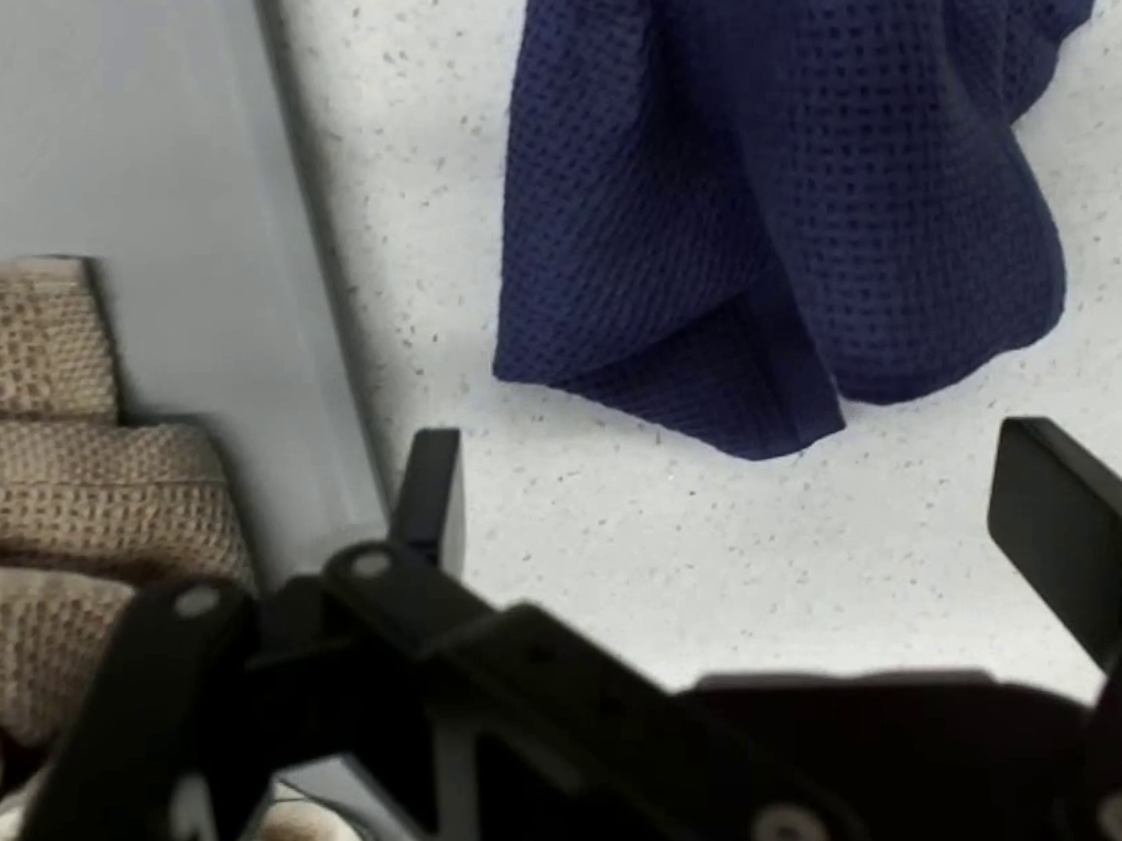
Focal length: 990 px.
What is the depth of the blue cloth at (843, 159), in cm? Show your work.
Real span: about 12.8 cm
Edges: (511, 138), (1029, 171)
Apparent span = sqrt((1029 - 511)^2 + (171 - 138)^2) = 519 px
Distance from the camera = focal length * real span / apparent span = 990 * 12.8 / 519 = 24.4 cm
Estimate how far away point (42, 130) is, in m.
0.247
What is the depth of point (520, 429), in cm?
31.2
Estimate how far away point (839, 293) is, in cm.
21.8
